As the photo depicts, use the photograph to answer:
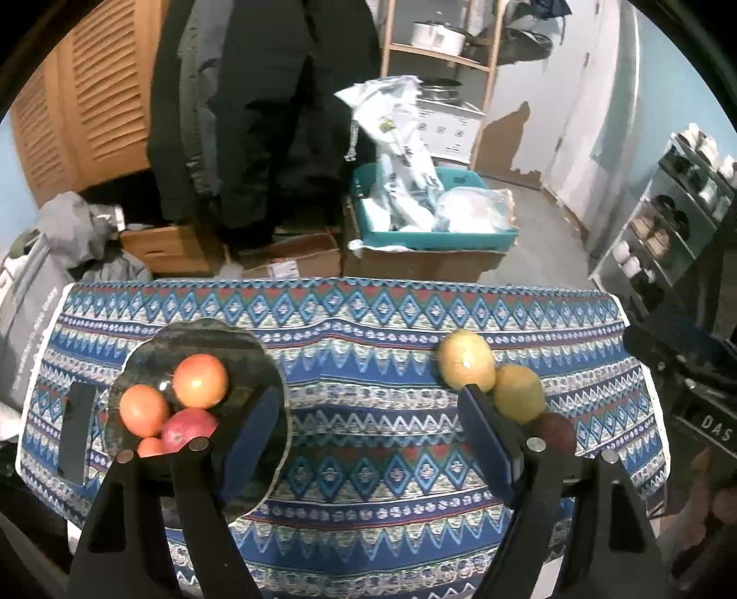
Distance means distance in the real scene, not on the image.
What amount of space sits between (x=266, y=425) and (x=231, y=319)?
0.294 meters

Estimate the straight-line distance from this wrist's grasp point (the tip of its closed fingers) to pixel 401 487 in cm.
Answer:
18.8

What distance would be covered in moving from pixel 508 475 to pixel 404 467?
0.749 ft

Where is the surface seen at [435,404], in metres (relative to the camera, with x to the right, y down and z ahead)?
(0.082, 0.111, 0.314)

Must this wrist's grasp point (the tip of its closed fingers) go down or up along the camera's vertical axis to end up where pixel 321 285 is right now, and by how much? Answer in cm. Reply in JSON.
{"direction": "up", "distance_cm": 6.8}

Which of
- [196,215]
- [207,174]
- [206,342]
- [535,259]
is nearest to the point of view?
[206,342]

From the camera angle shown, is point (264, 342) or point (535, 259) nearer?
point (264, 342)

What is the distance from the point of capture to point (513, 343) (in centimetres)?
37.6

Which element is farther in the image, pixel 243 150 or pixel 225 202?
pixel 225 202

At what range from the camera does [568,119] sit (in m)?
1.131

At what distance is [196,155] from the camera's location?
436 mm

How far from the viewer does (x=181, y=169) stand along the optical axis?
1.490ft

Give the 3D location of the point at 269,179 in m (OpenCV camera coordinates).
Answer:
(-0.207, -0.280, 0.531)

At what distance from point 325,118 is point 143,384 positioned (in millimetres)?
549

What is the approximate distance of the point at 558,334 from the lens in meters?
0.390

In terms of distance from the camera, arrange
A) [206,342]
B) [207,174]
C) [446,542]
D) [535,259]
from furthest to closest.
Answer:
[535,259]
[207,174]
[206,342]
[446,542]

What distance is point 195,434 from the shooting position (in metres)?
0.213

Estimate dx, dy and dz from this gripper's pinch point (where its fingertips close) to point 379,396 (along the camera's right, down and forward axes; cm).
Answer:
(1.4, 5.9, 17.2)

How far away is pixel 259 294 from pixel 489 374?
1.016 ft

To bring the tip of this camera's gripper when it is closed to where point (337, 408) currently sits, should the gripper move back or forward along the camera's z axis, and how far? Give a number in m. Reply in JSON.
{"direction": "forward", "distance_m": 0.146}

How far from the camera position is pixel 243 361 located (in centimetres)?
31.5

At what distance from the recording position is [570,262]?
114.8cm

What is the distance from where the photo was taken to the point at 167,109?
13.74 inches

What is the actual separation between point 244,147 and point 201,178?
0.146m

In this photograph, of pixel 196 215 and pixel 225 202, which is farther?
pixel 196 215

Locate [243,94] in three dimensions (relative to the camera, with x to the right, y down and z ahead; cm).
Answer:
(-20.8, -36.7, 34.1)

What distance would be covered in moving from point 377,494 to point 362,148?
678 millimetres
